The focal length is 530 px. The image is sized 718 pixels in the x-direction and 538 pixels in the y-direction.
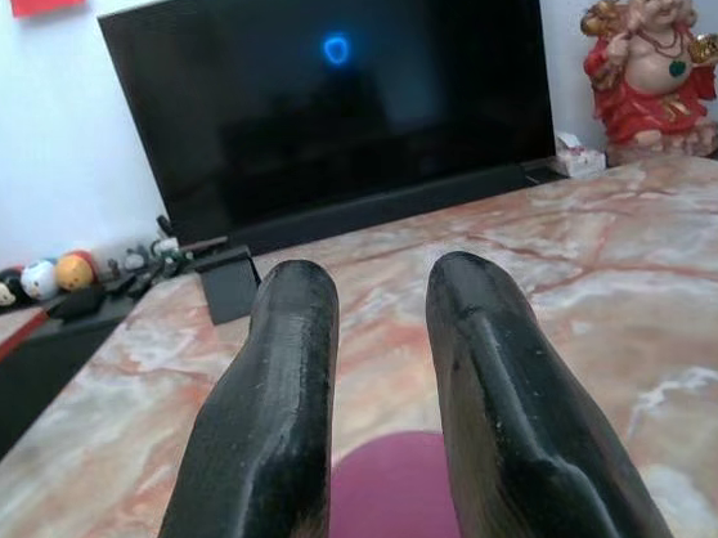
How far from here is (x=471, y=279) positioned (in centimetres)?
8.9

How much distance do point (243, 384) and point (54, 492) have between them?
428 millimetres

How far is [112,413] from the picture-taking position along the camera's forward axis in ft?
1.609

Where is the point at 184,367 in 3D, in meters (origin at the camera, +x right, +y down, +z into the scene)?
(-0.183, 0.104, 0.544)

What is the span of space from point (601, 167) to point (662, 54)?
291 millimetres

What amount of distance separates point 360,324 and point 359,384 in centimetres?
10.6

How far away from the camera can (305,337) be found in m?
0.072

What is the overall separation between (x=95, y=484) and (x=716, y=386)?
0.438 metres

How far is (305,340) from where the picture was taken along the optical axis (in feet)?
0.236

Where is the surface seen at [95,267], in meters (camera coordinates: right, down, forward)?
(-0.800, -0.005, 1.562)

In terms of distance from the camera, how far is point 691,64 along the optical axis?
127.0 cm

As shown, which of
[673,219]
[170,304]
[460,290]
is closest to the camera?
[460,290]

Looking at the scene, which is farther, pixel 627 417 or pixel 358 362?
pixel 358 362

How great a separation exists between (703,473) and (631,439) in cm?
3.9

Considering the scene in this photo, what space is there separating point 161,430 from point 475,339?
43.3 cm

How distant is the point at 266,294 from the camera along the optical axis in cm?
9.1

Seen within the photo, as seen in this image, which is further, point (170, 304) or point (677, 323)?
point (170, 304)

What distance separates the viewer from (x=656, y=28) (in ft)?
4.127

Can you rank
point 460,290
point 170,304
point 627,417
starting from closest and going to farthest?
point 460,290 → point 627,417 → point 170,304

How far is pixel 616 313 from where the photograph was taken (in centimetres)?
44.0

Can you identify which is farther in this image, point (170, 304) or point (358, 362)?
point (170, 304)

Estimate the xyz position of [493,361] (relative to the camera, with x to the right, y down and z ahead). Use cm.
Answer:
(1.7, 1.2, 6.7)

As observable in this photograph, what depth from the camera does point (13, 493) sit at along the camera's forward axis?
0.408 m
